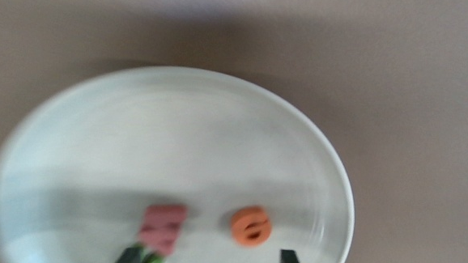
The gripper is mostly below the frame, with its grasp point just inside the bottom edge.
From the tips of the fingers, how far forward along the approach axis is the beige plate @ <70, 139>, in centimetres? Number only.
0.9
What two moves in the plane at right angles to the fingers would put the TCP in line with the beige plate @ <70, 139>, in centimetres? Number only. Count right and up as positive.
-7.6, 6.4
